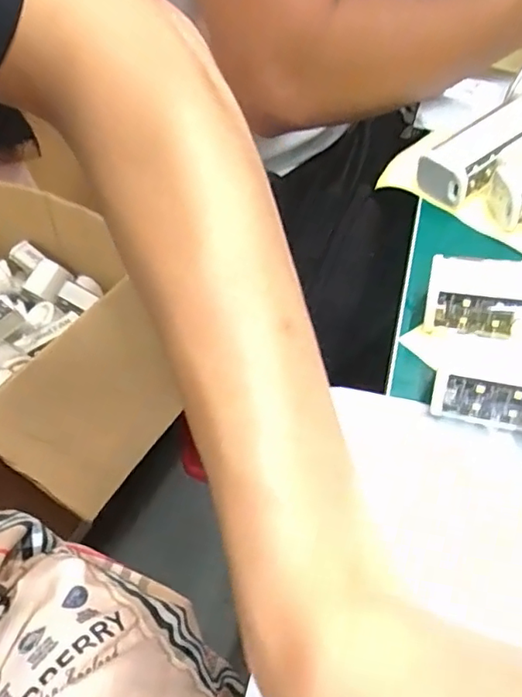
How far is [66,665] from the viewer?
292 mm

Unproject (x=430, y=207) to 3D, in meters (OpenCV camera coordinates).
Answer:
(0.114, -0.094, 0.382)

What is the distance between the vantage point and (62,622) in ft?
1.015

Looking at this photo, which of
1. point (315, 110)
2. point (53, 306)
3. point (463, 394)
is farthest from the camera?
point (53, 306)

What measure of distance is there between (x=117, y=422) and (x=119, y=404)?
0.075 feet

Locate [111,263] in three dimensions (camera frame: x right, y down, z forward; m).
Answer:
(-0.241, -0.137, 0.951)

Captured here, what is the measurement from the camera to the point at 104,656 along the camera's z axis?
0.296m

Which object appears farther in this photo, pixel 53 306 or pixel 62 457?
pixel 53 306

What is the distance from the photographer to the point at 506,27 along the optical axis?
443 millimetres

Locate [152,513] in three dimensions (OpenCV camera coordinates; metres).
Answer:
(-0.204, 0.311, 1.067)

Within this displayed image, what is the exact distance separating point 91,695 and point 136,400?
45.0 cm

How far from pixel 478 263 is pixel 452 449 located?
9.7 centimetres

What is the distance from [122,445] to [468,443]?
50.4 centimetres

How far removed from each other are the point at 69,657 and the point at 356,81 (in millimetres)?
403

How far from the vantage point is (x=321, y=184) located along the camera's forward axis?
2.157 ft

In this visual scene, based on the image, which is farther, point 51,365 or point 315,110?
point 51,365

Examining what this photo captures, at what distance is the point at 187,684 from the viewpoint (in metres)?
0.288

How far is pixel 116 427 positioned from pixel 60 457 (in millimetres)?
71

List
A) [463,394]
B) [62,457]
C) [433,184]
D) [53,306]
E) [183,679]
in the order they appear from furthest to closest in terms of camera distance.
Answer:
[53,306], [62,457], [433,184], [183,679], [463,394]

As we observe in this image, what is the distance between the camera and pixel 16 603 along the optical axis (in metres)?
0.322

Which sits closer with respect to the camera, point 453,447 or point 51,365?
point 453,447

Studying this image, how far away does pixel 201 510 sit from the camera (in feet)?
3.476

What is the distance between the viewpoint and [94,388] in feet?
2.310
